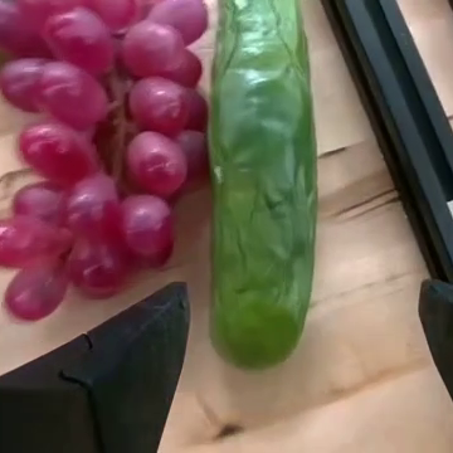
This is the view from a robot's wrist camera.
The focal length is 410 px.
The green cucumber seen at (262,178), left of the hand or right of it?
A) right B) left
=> B) left
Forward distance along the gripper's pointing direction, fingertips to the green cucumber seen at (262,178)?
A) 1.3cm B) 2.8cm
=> B) 2.8cm
